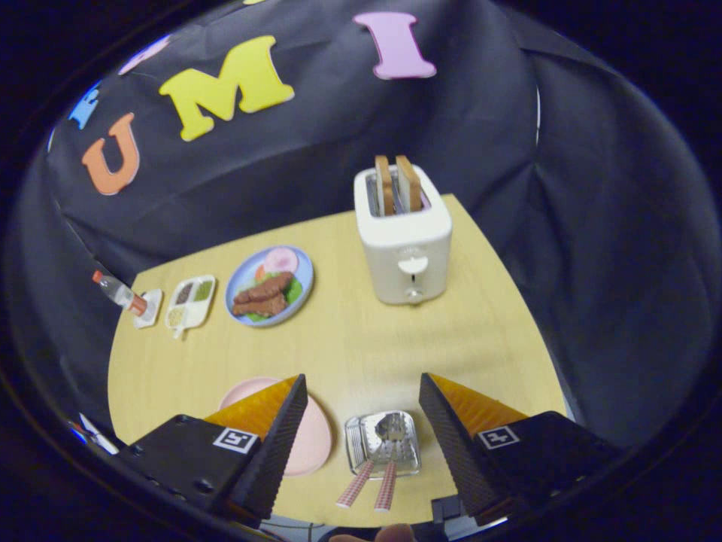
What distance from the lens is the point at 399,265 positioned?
300 mm

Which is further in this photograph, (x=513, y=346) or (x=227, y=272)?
(x=227, y=272)

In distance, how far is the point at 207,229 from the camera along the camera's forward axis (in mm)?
665

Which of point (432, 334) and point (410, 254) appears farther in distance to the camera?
point (432, 334)

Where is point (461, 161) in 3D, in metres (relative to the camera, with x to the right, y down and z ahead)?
(0.296, -0.377, 0.608)

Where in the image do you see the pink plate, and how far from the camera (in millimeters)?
[313,444], 248 millimeters

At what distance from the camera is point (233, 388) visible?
0.30m

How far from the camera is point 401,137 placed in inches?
21.78

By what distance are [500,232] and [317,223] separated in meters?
0.67

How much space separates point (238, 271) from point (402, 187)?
0.40 m

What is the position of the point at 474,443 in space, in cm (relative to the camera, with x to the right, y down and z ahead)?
(4.2, 7.4, 6.0)

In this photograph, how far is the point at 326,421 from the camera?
0.26m

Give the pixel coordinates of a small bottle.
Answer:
[119, 291]

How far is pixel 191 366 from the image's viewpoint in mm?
370

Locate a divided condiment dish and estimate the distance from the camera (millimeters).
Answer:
(191, 301), 468 millimeters

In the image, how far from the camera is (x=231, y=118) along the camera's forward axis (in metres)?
0.43

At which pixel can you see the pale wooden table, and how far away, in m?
(369,339), 0.370 m

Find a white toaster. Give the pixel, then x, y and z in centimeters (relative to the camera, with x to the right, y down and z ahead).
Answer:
[404, 244], at (5.1, -3.6, 28.0)

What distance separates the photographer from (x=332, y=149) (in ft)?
1.84

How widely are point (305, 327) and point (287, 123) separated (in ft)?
1.83

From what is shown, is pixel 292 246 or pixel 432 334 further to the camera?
pixel 292 246

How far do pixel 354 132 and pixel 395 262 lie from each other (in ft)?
1.52

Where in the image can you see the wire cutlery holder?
[380,449]
